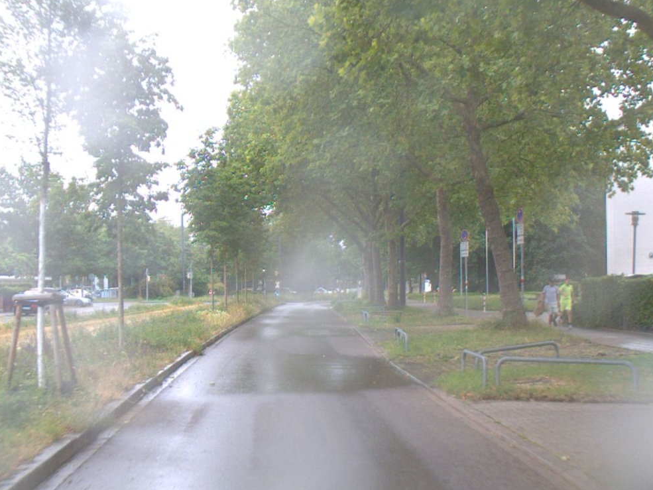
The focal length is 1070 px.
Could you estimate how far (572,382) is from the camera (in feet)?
48.0

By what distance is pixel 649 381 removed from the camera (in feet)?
47.1

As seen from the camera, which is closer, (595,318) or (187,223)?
(595,318)

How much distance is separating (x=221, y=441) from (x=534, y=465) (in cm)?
310

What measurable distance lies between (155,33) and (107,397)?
28.6ft

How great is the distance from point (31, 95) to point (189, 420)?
4537mm

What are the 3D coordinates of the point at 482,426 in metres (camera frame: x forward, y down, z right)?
(11.96, 1.93, 1.74)

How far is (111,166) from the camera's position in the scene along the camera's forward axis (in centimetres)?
1961

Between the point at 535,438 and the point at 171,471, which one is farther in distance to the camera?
the point at 535,438

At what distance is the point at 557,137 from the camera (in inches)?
1239

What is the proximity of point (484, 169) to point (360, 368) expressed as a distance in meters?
15.0

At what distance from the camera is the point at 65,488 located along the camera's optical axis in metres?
8.06

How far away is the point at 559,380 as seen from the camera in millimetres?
15662

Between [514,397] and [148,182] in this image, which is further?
[148,182]

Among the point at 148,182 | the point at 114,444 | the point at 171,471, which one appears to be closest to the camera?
the point at 171,471

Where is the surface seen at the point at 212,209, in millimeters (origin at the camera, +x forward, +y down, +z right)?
(41090, -1273, -4381)

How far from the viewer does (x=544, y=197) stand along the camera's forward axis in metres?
33.2

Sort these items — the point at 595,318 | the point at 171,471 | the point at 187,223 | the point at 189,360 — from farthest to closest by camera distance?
1. the point at 187,223
2. the point at 595,318
3. the point at 189,360
4. the point at 171,471

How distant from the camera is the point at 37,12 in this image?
504 inches

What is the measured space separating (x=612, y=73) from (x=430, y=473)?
1884cm

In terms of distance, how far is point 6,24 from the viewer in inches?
520

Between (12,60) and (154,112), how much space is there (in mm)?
7090

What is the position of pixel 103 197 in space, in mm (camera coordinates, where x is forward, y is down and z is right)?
(20660, -878, -4325)
